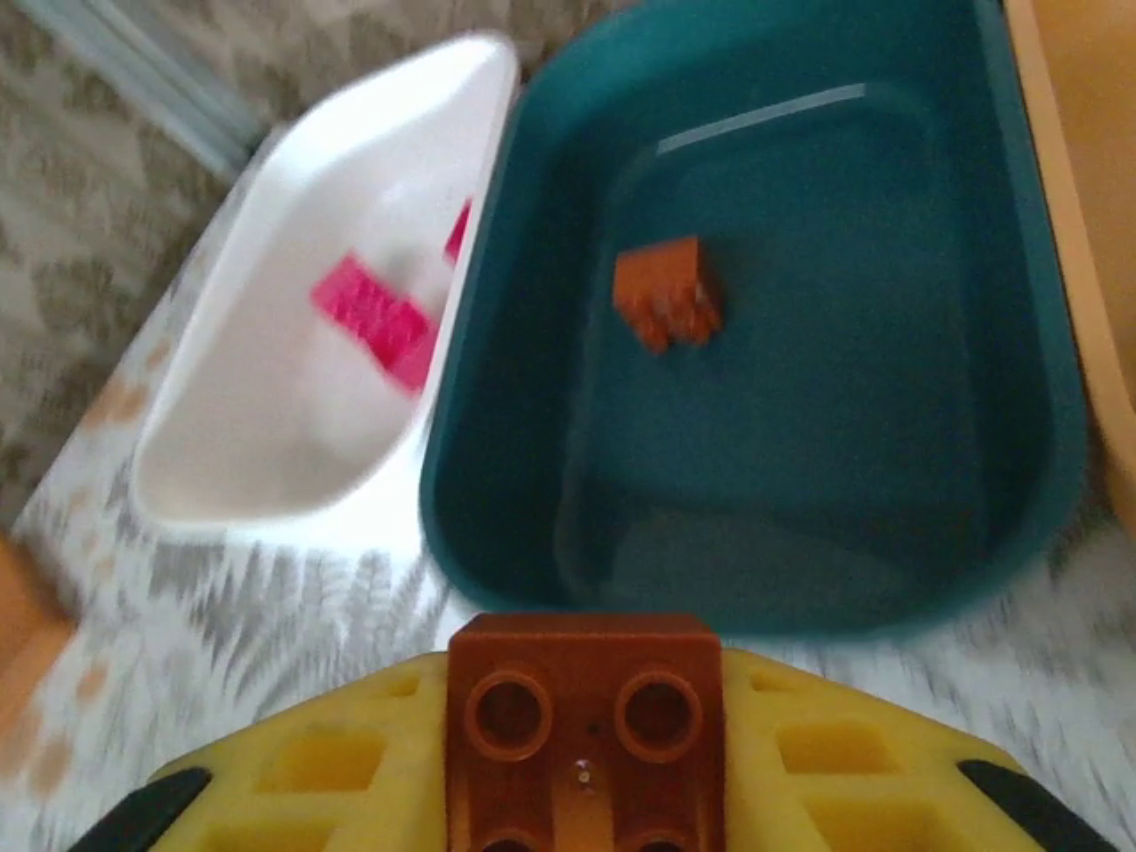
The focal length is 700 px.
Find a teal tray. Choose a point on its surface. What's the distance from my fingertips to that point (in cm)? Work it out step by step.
Where the fingertips would meet: pixel (581, 689), depth ≈ 9.3 cm
Teal tray: pixel (833, 478), depth ≈ 21.4 cm
Ahead = object depth - fingertip depth = 21.4 - 9.3 = 12.1 cm
Right of the fingertips ≈ 7.9 cm
Down from the fingertips ≈ -1.9 cm
Total distance = √(ahead² + right² + down²) = √(12.1² + 7.9² + (-1.9)²) = 14.6 cm
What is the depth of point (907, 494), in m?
0.201
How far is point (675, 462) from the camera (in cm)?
24.3
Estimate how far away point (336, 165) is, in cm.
38.5
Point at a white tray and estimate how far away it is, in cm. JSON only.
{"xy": [267, 455], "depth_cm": 33.9}
